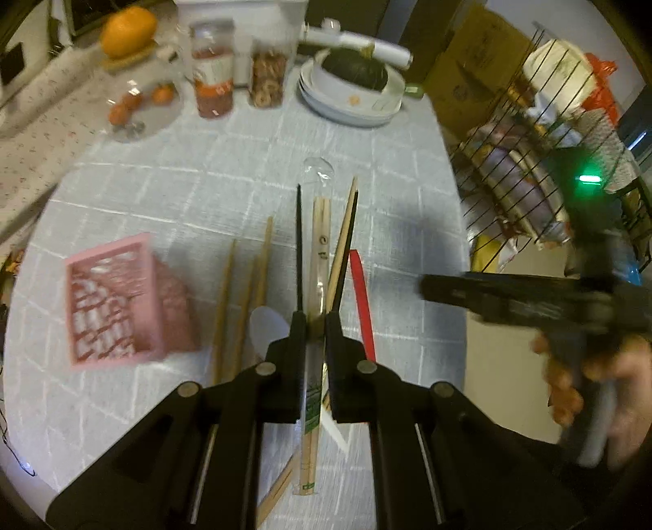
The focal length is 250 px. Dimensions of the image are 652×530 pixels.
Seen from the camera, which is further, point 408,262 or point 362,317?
point 408,262

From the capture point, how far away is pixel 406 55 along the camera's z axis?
0.347m

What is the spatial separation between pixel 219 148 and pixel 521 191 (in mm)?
545

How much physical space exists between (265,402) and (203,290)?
180 mm

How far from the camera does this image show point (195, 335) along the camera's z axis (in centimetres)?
20.3

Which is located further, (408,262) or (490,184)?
(490,184)

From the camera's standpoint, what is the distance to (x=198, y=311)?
8.35 inches

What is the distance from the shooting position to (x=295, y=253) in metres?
0.257

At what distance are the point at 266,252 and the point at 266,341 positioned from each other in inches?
3.51

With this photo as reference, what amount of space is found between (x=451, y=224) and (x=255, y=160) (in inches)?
11.35

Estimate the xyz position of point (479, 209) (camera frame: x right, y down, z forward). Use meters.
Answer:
(0.388, -0.113, 0.494)

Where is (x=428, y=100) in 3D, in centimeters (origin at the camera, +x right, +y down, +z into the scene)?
(28.1, -38.7, 48.5)

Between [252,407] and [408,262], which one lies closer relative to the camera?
[252,407]

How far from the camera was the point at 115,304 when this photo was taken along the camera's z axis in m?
0.143

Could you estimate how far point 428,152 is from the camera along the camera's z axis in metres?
0.385

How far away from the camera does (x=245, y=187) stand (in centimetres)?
27.5

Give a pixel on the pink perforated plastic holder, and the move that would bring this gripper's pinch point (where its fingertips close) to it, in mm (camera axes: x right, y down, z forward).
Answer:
(118, 301), offset (-149, -1, 15)

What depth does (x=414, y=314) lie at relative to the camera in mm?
260
